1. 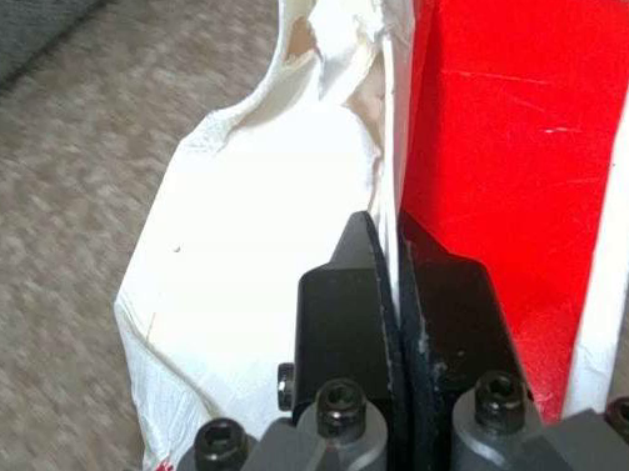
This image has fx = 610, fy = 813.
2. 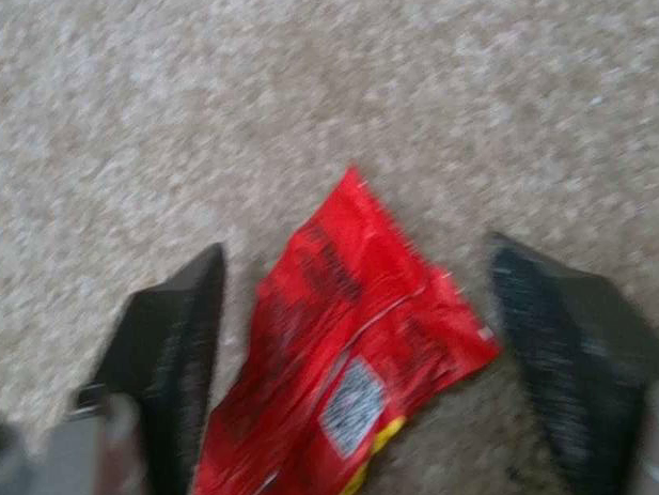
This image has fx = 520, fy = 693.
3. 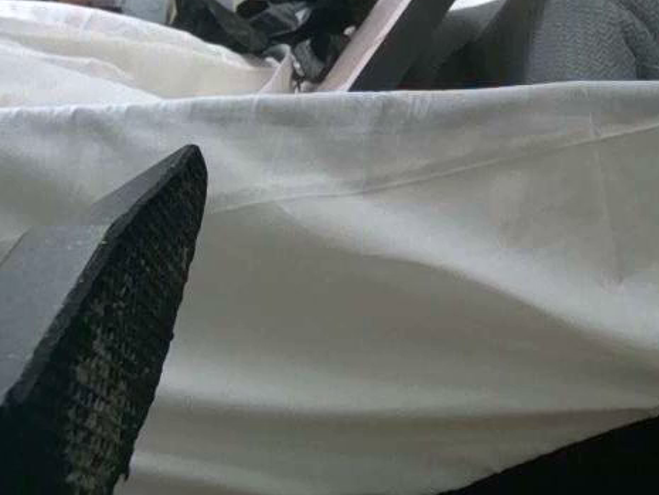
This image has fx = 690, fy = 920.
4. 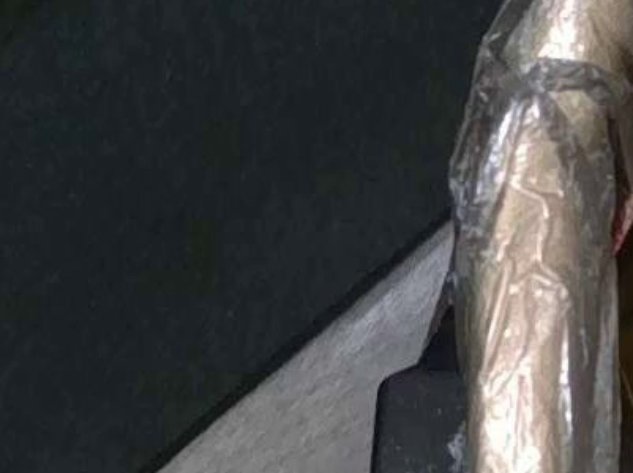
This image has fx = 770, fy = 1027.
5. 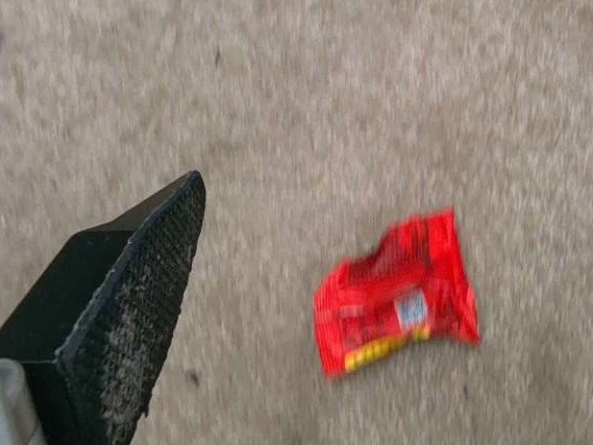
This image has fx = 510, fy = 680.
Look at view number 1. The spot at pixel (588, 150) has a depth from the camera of 5.9 inches.
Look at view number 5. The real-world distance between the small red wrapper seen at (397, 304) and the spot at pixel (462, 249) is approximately 1.9 inches.
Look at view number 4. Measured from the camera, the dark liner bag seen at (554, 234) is 3.8 inches away.
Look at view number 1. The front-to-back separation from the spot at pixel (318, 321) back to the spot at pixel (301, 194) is 1.8 inches.
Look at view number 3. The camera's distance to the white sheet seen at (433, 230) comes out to 16.1 inches.
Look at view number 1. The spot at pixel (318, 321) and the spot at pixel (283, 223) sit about 1.9 inches from each other.
